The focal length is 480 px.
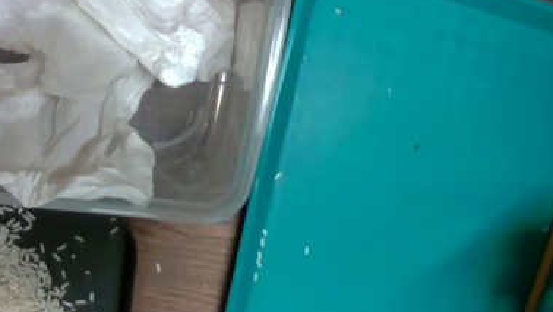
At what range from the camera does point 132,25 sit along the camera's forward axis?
247 mm

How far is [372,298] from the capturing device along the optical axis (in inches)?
13.62

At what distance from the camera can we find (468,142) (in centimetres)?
34.2

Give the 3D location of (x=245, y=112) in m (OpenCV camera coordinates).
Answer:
(-0.014, -0.020, 0.223)

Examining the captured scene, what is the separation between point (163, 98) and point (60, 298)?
14.3cm

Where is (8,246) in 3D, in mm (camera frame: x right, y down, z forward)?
(-165, 56, 294)

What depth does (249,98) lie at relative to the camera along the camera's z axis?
215 mm

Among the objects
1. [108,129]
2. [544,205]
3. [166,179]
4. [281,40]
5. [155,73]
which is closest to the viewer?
[281,40]

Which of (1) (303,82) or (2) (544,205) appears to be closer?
(1) (303,82)

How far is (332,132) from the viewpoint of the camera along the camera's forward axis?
323 millimetres

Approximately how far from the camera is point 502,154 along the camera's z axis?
0.349 metres

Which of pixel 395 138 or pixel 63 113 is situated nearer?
pixel 63 113

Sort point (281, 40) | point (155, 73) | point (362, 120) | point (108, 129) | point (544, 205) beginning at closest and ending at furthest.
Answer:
point (281, 40), point (108, 129), point (155, 73), point (362, 120), point (544, 205)

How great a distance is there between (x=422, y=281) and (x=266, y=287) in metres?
0.119

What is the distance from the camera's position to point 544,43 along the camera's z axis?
1.125ft

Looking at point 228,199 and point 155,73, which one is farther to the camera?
point 155,73

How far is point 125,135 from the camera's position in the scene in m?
0.221

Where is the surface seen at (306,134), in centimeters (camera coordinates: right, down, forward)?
(2.0, -1.4, 32.1)

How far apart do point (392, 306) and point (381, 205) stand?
0.080m

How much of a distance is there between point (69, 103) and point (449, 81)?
0.803 ft

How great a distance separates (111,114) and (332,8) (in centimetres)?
15.6

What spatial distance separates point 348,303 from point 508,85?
197 millimetres

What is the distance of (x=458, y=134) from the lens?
0.340 metres
